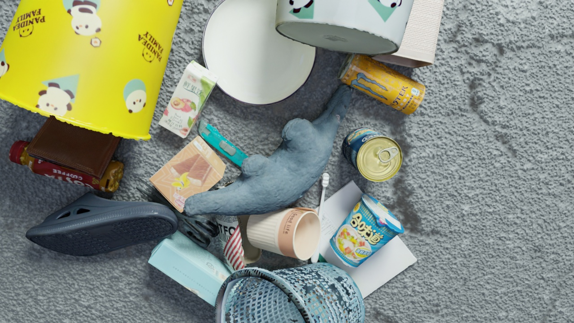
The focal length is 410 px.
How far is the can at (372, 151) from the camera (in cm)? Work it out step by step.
Edges: (350, 132), (394, 175)
Actual span across the line of sight ~ 10.6 cm
Apparent span = sqrt((394 - 350)**2 + (175 - 132)**2) = 62 px
Distance = focal length * actual span / apparent span = 410 * 10.6 / 62 = 70.1 cm
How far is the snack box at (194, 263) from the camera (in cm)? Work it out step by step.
Edges: (157, 244), (220, 286)
Actual span across the line of sight ~ 13.9 cm
Apparent span = sqrt((220 - 157)**2 + (286 - 244)**2) = 76 px
Distance = focal length * actual span / apparent span = 410 * 13.9 / 76 = 75.0 cm
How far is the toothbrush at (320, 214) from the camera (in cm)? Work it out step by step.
Edges: (326, 172), (314, 263)
Actual span across the line of sight ~ 17.1 cm
Apparent span = sqrt((326 - 314)**2 + (263 - 172)**2) = 92 px
Distance = focal length * actual span / apparent span = 410 * 17.1 / 92 = 76.2 cm
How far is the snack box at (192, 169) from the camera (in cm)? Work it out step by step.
Edges: (164, 197), (215, 152)
Actual span across the line of sight ~ 11.6 cm
Apparent span = sqrt((215 - 164)**2 + (197 - 152)**2) = 68 px
Distance = focal length * actual span / apparent span = 410 * 11.6 / 68 = 69.9 cm
